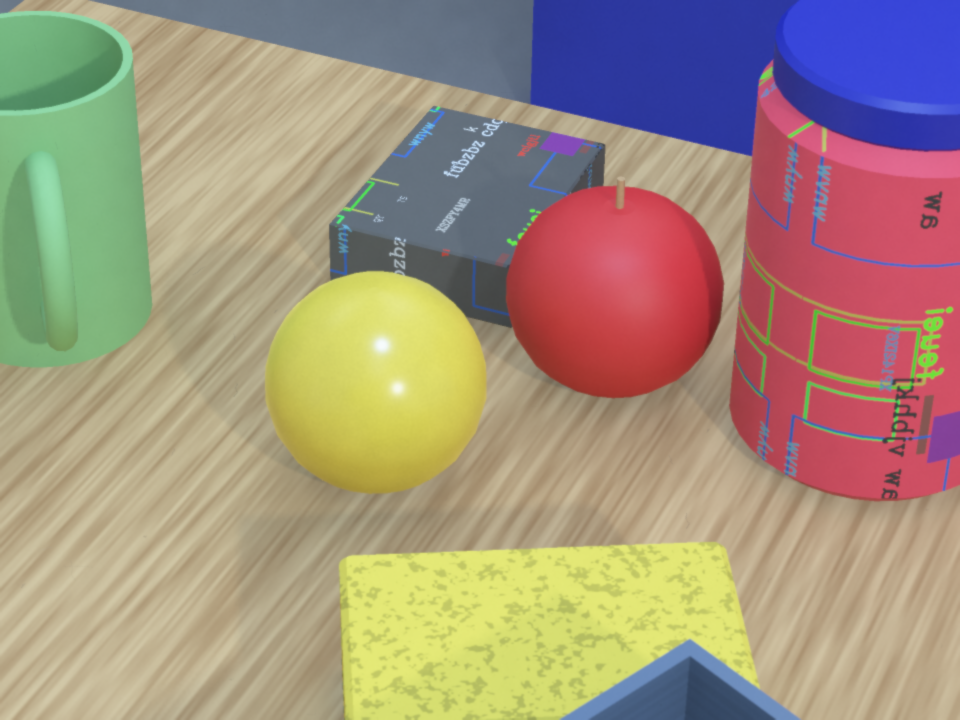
### distance camera the ball at pixel (375, 382)
It's 69.3cm away.

### Give me the range from the camera to the mug at pixel (69, 192).
The mug at pixel (69, 192) sits about 75.2cm away.

### What's the distance to the box at pixel (460, 205) from the camera position?
Roughly 82.3cm.

### camera to the spot at (448, 34) distance pls
It's roughly 278.3cm from the lens.

### Tell me the distance from the viewpoint to the spot at (742, 128).
Somewhere near 249.9cm.

### The mug at pixel (69, 192) and the ball at pixel (375, 382): distance?
Somewhere around 12.8cm.

### The spot at (830, 150) vs the spot at (348, 269): is the first one nearer the camera? Return a boolean.
True

